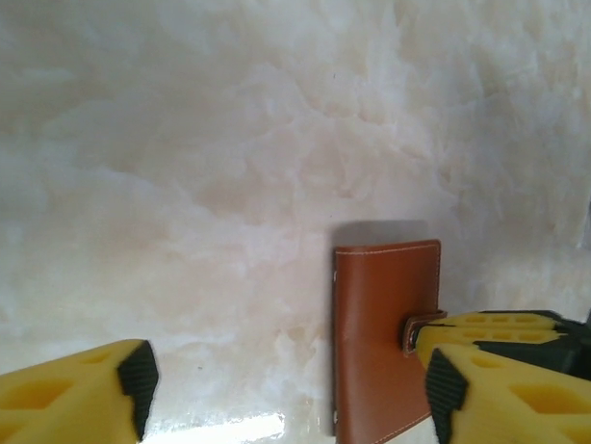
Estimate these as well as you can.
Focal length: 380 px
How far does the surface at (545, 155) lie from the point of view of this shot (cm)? 32.2 centimetres, roughly.
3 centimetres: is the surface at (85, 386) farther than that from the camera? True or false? true
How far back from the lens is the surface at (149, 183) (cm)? Depth: 14.8 centimetres.
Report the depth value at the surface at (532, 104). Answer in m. About 0.308 metres.
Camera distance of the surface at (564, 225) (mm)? Looks like 345 millimetres.
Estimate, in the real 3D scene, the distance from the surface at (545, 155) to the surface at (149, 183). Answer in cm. Close to 32.3 centimetres.
